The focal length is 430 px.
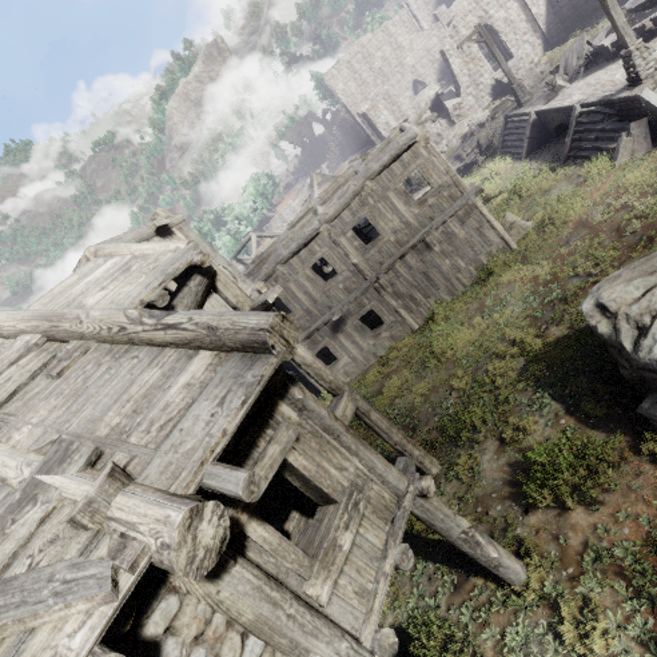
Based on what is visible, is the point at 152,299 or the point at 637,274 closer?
the point at 152,299

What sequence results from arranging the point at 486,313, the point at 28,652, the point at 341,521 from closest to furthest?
the point at 28,652
the point at 341,521
the point at 486,313

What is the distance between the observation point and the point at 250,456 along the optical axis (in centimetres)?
489

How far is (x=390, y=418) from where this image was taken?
43.9 ft

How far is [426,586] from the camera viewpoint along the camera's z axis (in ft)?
27.1

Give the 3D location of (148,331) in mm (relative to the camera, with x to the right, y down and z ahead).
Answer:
(-2302, 46, 5587)

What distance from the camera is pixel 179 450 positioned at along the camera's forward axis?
400 cm

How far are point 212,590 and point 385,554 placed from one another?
92.5 inches

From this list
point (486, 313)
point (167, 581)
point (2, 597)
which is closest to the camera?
point (2, 597)

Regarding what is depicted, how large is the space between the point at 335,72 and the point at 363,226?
39895mm

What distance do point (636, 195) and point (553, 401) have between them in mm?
7630

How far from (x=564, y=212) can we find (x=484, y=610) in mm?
12532

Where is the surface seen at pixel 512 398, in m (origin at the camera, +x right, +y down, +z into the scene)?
(4.46, 1.70, 10.17)

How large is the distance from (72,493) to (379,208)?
521 inches

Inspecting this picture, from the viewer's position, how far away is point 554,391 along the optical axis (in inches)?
371

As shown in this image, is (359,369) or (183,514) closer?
(183,514)

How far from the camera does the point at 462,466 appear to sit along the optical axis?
973cm

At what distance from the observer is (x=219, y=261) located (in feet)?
37.3

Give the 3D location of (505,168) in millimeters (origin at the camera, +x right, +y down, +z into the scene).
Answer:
(9579, -8592, 22810)

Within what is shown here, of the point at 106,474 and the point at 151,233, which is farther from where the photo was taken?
the point at 151,233

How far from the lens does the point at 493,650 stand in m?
6.61

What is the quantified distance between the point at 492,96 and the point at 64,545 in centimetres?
4300

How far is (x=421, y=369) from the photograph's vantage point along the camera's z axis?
14025 mm
